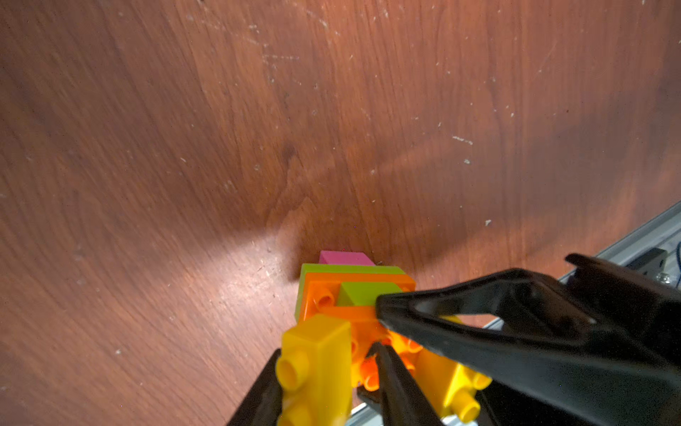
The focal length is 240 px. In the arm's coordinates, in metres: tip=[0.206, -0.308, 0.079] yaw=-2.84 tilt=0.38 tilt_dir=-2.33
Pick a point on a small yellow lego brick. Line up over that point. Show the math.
Small yellow lego brick: at (315, 360)
Spot straight below the gripper: (335, 354)
Error right in the picture ≈ -0.012 m
Error up in the picture ≈ 0.021 m (measured in the arm's xy plane; from this camera angle, the point appears below the landing spot)
Picture right, in the arm's axes = (cos(yaw), sin(yaw)) = (cos(-2.84), sin(-2.84)) = (-0.955, -0.297)
Picture up, in the arm's axes = (-sin(yaw), cos(yaw)) = (0.297, -0.955)
Move = error right × picture right + error up × picture up = -0.012 × (-0.955, -0.297) + 0.021 × (0.297, -0.955) = (0.018, -0.016) m
Target = tip + move = (0.206, -0.308) + (0.018, -0.016) = (0.224, -0.324) m
Length of the move = √(0.018² + (-0.016)²) = 0.024 m
Lined up before the move (within 0.02 m)? 0.024 ≥ 0.02, so no
